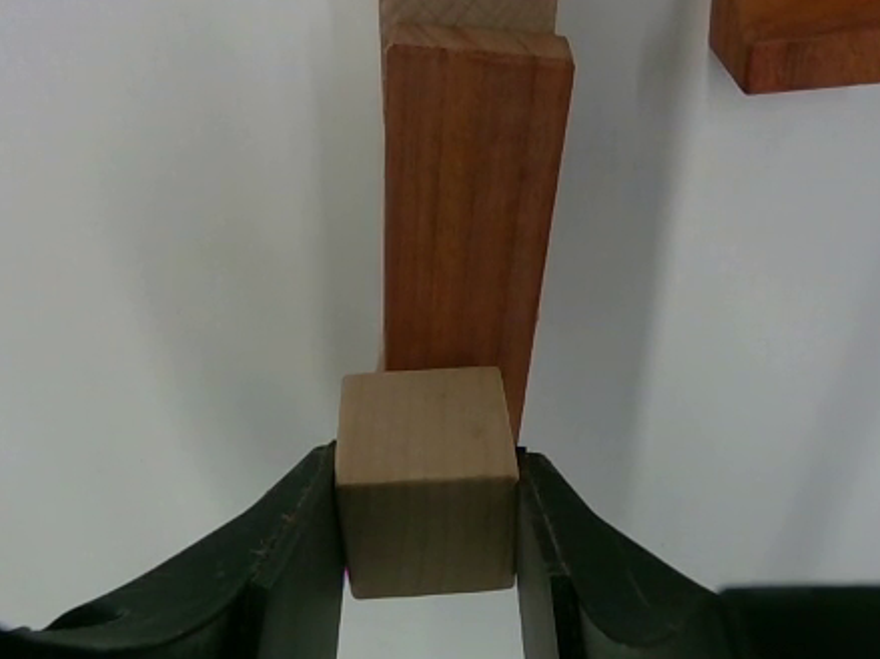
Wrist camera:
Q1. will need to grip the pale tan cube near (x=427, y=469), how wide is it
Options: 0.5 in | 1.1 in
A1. 1.1 in

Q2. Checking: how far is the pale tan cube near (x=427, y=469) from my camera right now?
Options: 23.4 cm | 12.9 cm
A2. 12.9 cm

